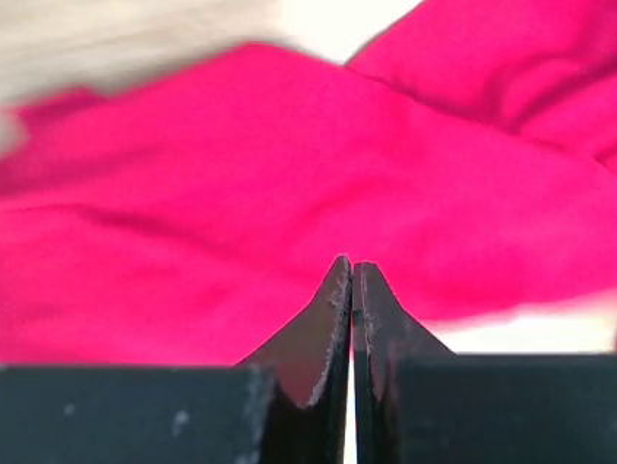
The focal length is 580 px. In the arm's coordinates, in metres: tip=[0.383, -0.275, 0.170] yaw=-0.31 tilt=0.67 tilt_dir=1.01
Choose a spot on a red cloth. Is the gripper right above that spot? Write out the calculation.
Red cloth: pixel (592, 117)
Where the gripper would land: (297, 165)
Gap right in the image: about 0.165 m
Gap up in the image: about 0.025 m
Image right, in the arm's axes = (cos(yaw), sin(yaw)) = (cos(-0.31), sin(-0.31)) = (0.952, -0.305)
Image up, in the arm's axes = (-sin(yaw), cos(yaw)) = (0.305, 0.952)
Move = gap right * image right + gap up * image up = 0.165 * (0.952, -0.305) + 0.025 * (0.305, 0.952) = (0.165, -0.027) m
Target = tip + move = (0.383, -0.275) + (0.165, -0.027) = (0.548, -0.302) m
Length of the move = sqrt(0.165^2 + (-0.027)^2) = 0.167 m
Lined up (within 0.02 m)? 0.167 >= 0.02, so no
